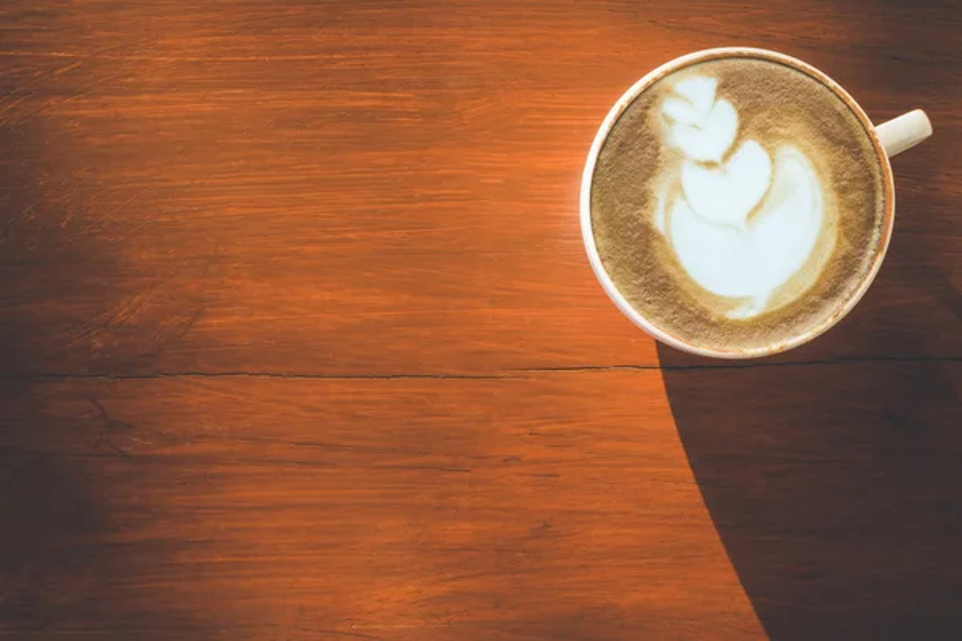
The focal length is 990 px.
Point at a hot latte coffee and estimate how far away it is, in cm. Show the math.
Position in the image: (736, 204)
Endpoints: (646, 319), (829, 82)
Span in the image = √((829 − 646)² + (319 − 82)²) = 299 px
Actual span ≈ 9.2 cm
Distance = focal length × actual span / span in the image = 990 × 9.2 / 299 = 30.5 cm
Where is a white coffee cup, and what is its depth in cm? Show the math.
Position in the image: (879, 137)
Endpoints: (587, 252), (930, 130)
Span in the image = √((930 − 587)² + (252 − 130)²) = 364 px
Actual span ≈ 11.4 cm
Distance = focal length × actual span / span in the image = 990 × 11.4 / 364 = 31.0 cm
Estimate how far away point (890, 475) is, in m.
0.355
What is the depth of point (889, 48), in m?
0.352
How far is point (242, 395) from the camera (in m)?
0.352
